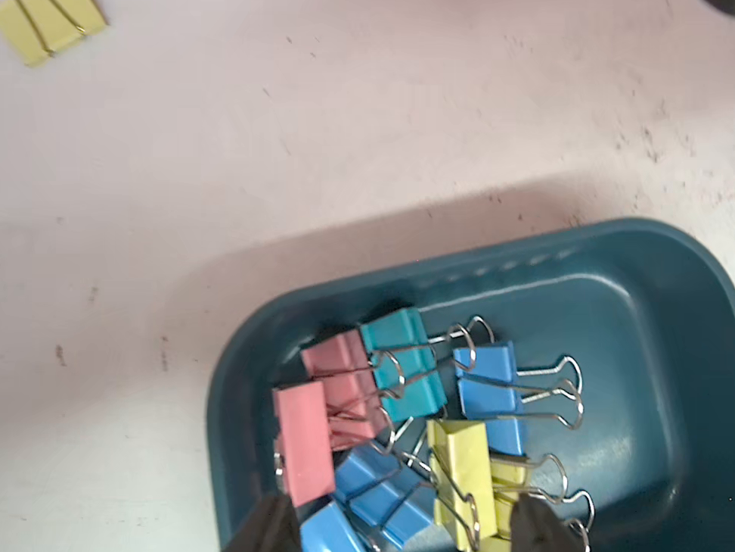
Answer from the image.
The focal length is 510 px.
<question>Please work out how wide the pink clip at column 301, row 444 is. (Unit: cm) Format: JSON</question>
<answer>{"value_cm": 2.7}</answer>
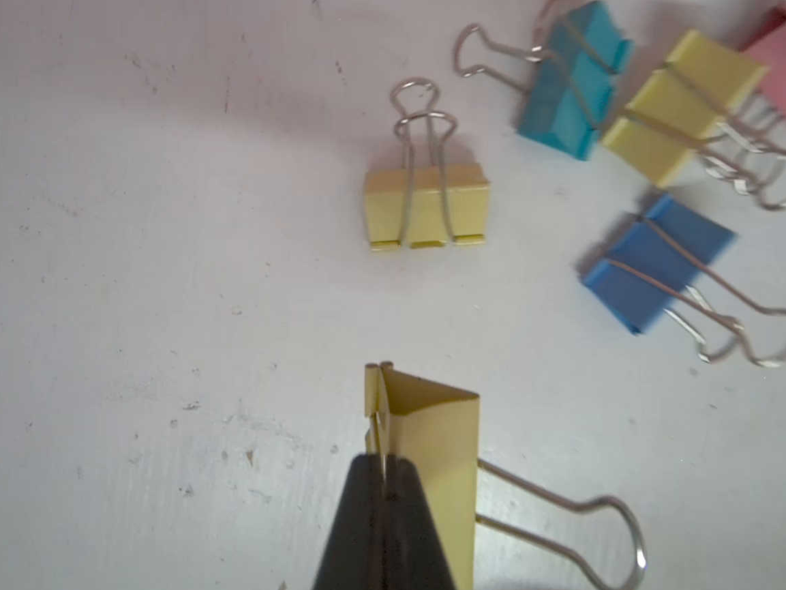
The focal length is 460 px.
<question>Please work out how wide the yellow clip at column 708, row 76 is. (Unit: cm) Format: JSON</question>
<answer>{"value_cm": 3.2}</answer>
